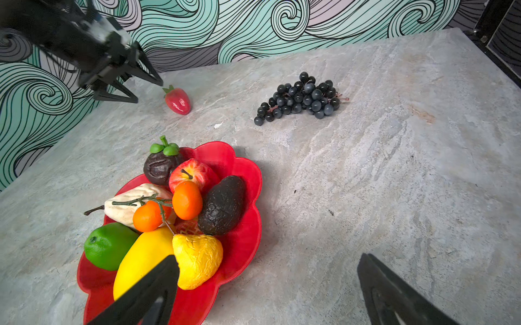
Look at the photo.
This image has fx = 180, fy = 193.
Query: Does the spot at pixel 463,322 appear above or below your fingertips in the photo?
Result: below
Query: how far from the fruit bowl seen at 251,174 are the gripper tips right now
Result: 7.1 inches
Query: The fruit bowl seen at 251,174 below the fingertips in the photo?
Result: no
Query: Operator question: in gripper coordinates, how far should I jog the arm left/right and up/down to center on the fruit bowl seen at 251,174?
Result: left by 0.8 inches, down by 2.0 inches
